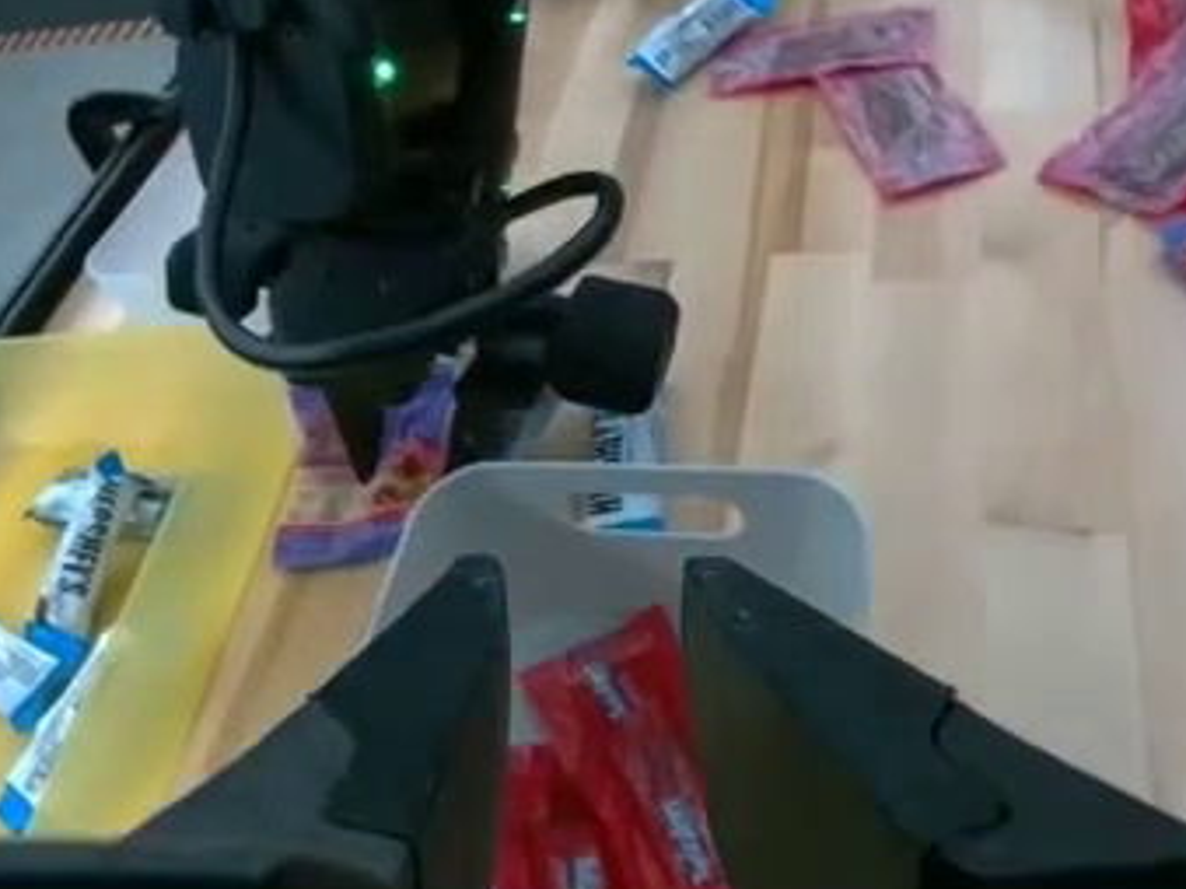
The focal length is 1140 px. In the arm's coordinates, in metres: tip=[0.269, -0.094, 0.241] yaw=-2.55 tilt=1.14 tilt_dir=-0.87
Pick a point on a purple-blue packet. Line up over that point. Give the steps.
Purple-blue packet: pixel (337, 530)
Spot straight below the gripper: below the image
Offset right in the image ≈ -0.138 m
Offset up in the image ≈ 0.230 m
Image right, in the arm's axes = (cos(yaw), sin(yaw)) = (cos(-2.55), sin(-2.55)) = (-0.830, -0.558)
Image up, in the arm's axes = (-sin(yaw), cos(yaw)) = (0.558, -0.830)
Move = offset right × image right + offset up × image up = -0.138 × (-0.830, -0.558) + 0.230 × (0.558, -0.830) = (0.243, -0.114) m
Target = tip + move = (0.269, -0.094) + (0.243, -0.114) = (0.512, -0.208) m
Distance to move = √(0.243² + (-0.114)²) = 0.268 m
Lined up to begin with (within 0.02 m)? 0.268 ≥ 0.02, so no
